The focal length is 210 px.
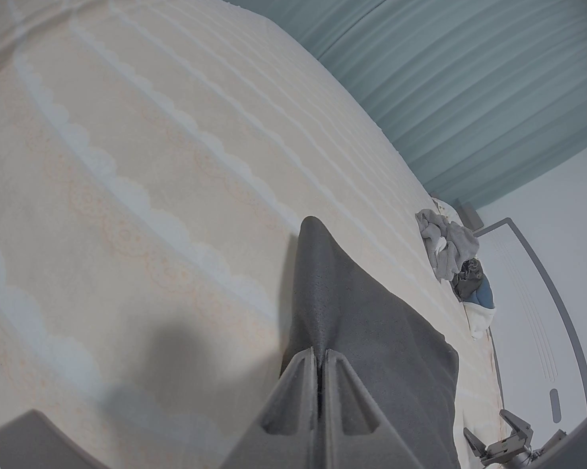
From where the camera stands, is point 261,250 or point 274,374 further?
point 261,250

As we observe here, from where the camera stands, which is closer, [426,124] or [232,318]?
[232,318]

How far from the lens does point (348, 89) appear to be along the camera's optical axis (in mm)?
1198

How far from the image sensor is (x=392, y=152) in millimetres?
847

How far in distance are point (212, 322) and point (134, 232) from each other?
60 millimetres

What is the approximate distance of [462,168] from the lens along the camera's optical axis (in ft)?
3.953

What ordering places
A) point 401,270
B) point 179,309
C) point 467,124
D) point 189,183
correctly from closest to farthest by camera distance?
1. point 179,309
2. point 189,183
3. point 401,270
4. point 467,124

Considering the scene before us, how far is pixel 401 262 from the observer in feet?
0.942

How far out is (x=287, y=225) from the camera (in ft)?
0.537

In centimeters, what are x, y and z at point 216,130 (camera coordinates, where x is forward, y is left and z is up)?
(16.2, 6.6, 8.8)

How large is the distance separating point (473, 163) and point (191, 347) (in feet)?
6.003

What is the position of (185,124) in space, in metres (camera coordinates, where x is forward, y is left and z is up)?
(0.143, 0.086, 0.086)

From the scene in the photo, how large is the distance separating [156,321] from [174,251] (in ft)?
0.119

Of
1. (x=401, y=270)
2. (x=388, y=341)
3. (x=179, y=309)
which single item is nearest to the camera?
(x=179, y=309)

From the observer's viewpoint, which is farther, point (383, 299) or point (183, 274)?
point (383, 299)

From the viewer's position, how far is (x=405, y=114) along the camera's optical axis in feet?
3.808

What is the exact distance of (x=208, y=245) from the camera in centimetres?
11.5

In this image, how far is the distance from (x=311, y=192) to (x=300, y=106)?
204 millimetres

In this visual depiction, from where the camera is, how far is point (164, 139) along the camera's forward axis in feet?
0.412

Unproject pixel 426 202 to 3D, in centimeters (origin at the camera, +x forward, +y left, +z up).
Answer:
(86.6, -63.7, 16.4)

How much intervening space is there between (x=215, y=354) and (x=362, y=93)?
5.116 ft

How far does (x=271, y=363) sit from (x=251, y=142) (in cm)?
17.9

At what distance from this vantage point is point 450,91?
949mm
